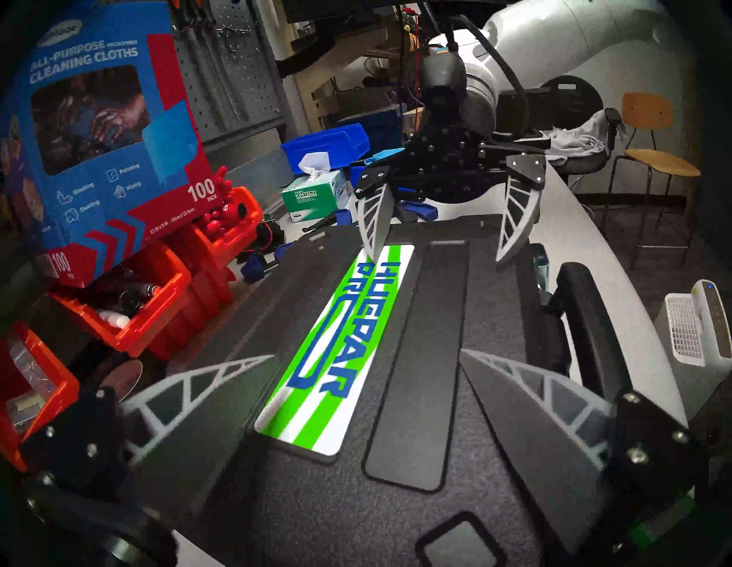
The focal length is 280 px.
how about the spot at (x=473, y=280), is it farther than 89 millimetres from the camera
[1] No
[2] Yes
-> 2
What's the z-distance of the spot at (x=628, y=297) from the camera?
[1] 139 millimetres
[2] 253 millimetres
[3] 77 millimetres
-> 2
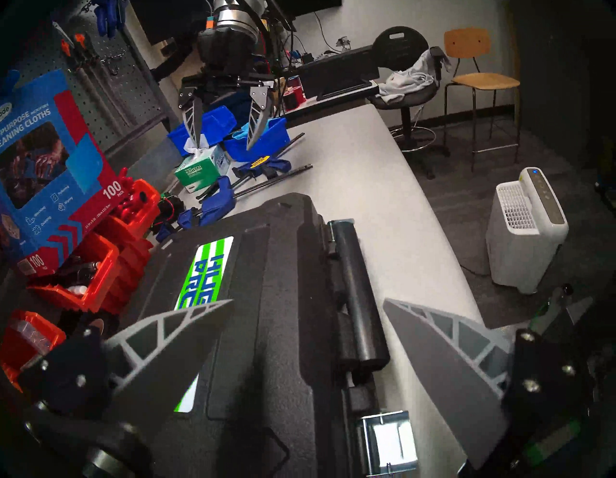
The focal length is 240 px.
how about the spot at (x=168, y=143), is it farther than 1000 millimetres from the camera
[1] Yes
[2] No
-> 2
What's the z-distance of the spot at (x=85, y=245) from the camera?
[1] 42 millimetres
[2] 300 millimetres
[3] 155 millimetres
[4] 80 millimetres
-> 2
